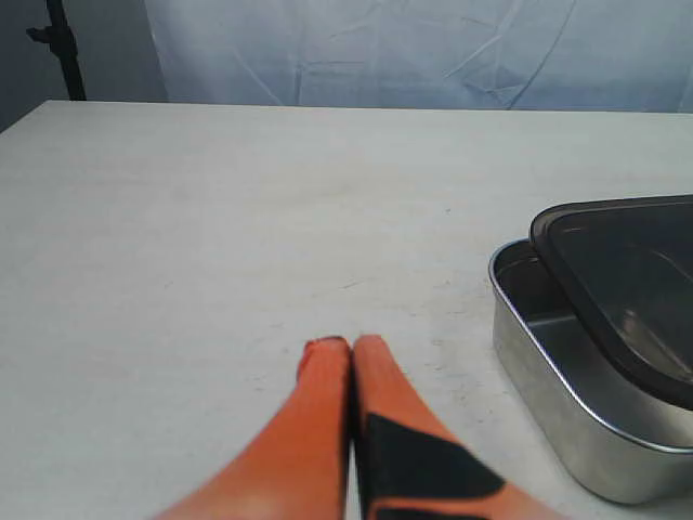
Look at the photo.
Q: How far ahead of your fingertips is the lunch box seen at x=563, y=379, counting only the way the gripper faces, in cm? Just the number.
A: 11.0
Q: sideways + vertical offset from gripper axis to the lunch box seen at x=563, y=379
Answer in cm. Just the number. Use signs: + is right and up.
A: (10.0, -7.9)
